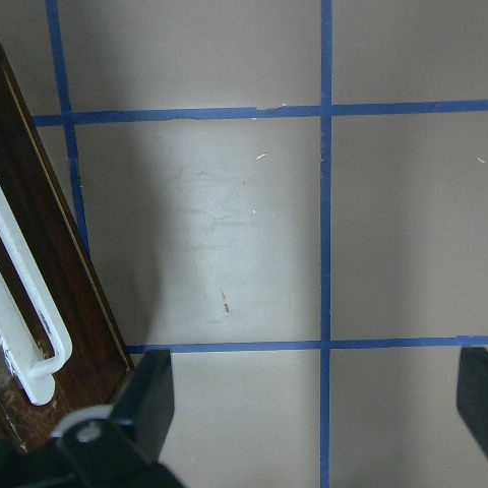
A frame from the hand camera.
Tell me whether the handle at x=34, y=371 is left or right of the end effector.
Left.

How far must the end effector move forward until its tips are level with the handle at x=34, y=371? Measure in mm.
About 144 millimetres.

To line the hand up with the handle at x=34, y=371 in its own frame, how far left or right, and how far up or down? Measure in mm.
181 millimetres left, 81 millimetres down.

